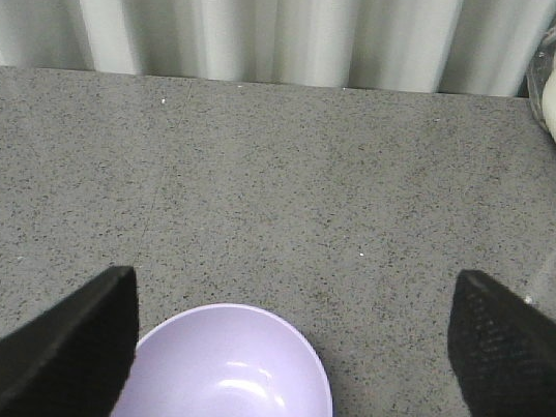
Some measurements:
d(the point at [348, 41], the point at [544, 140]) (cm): 25
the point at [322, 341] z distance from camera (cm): 41
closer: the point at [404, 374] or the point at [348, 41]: point at [404, 374]
